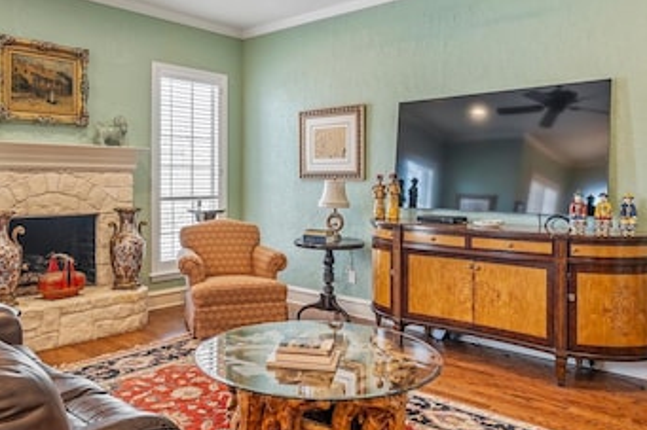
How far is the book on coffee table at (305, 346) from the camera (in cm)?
248.4
